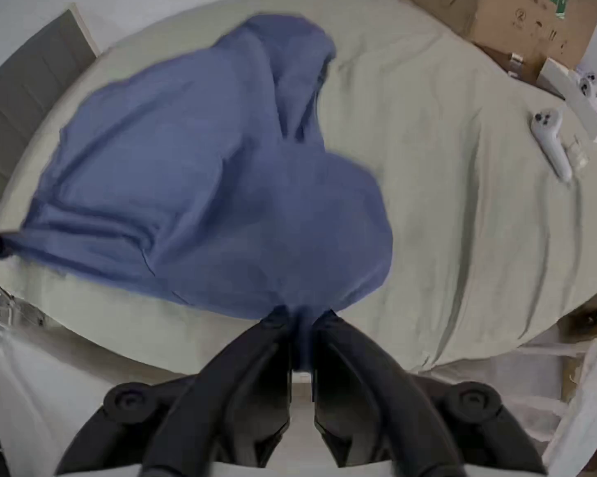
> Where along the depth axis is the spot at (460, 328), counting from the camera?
6.1 in.
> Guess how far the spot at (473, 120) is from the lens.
8.9 in.
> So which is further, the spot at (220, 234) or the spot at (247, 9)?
The spot at (247, 9).
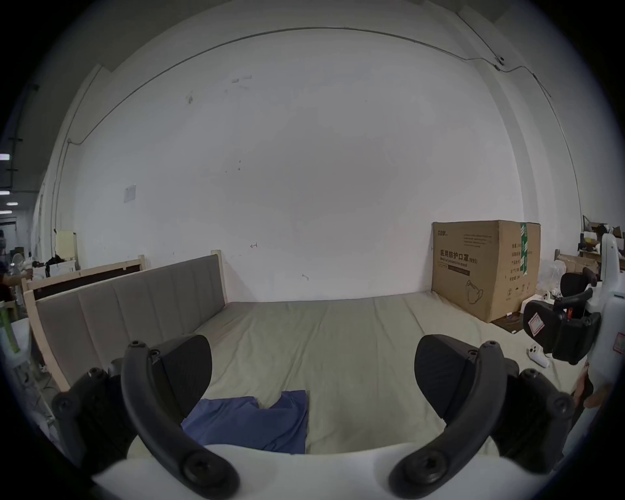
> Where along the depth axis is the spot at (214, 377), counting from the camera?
18.3 in.
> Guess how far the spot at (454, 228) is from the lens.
35.4 in.
